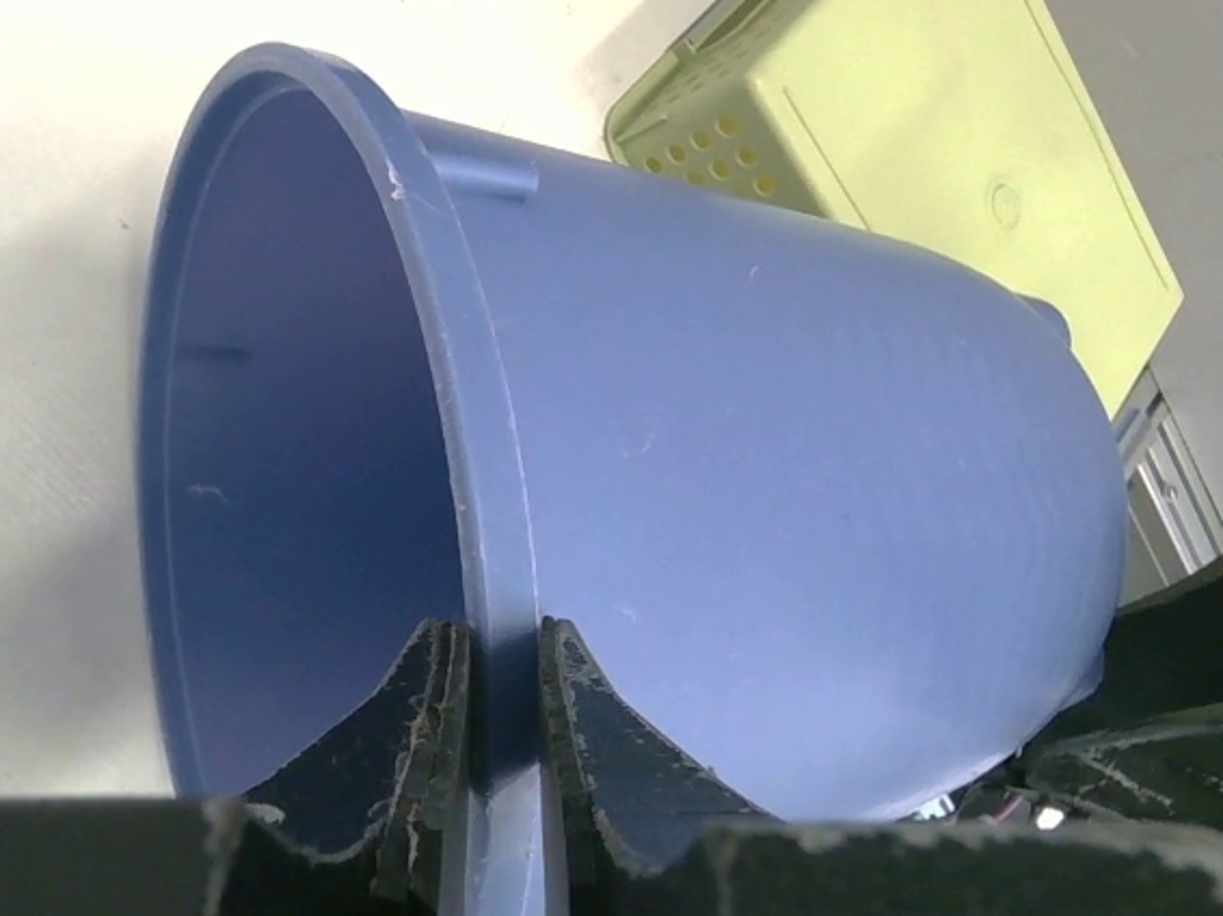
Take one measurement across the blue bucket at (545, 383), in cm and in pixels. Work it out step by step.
Real size ≈ 24.9 cm
Edges: (138, 459), (1018, 745)
Size in pixels = √((1018 - 138)² + (745 - 459)²) = 925 px
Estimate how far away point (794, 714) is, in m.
0.174
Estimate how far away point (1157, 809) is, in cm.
26.1
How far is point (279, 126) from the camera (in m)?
0.195
